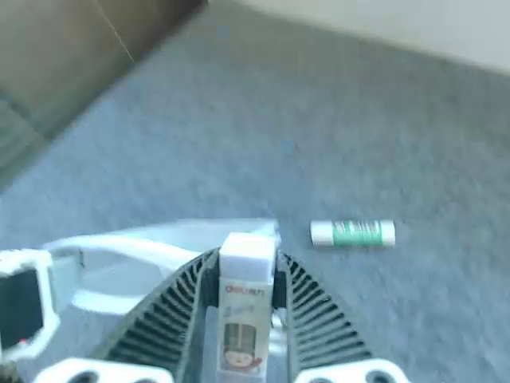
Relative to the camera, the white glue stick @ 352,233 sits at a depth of 35.8 centimeters.
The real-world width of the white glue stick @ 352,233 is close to 2.6 centimeters.
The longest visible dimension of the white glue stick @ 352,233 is 8.2 centimeters.
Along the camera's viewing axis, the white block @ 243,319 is 12.0 centimeters out.
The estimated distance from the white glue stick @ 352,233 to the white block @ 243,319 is 25.6 centimeters.
